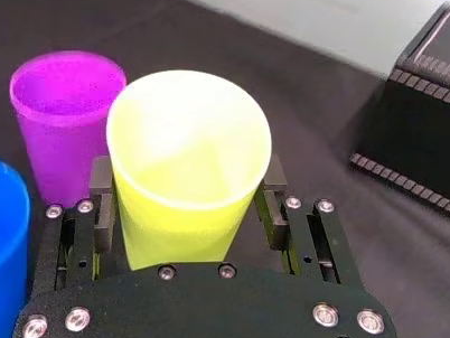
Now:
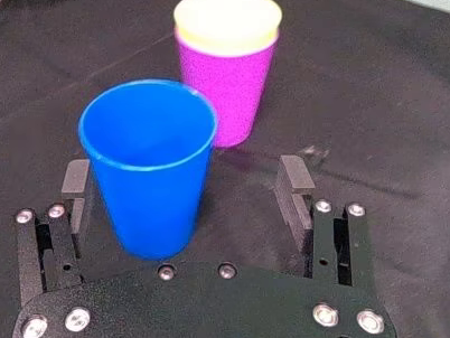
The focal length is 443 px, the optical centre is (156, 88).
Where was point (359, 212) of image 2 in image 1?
on the gripper
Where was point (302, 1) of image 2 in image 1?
[181, 35]
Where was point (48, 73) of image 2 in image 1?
out of view
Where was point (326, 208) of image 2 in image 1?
on the gripper
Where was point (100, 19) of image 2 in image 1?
out of view
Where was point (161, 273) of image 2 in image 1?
on the gripper
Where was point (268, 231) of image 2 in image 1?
hidden
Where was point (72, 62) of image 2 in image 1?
out of view
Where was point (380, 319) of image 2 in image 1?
on the gripper
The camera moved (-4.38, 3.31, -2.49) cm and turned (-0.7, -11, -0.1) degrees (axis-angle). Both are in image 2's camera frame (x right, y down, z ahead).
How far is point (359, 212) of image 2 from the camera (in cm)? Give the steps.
Same point in image 1: it moves with the camera, so can't triangulate
Depth ~ 15.2 cm
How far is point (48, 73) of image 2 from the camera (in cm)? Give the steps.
Same point in image 1: out of view, so can't triangulate
Depth ~ 38.6 cm
